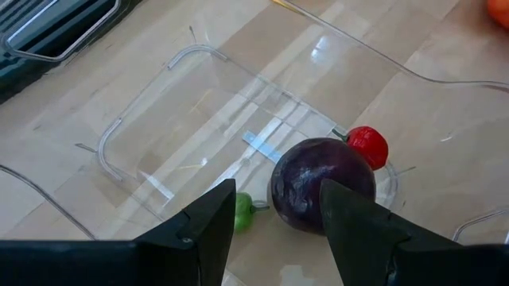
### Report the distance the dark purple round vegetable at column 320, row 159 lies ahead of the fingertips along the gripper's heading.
0.050 metres

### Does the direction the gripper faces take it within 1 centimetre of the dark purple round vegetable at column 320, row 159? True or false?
False

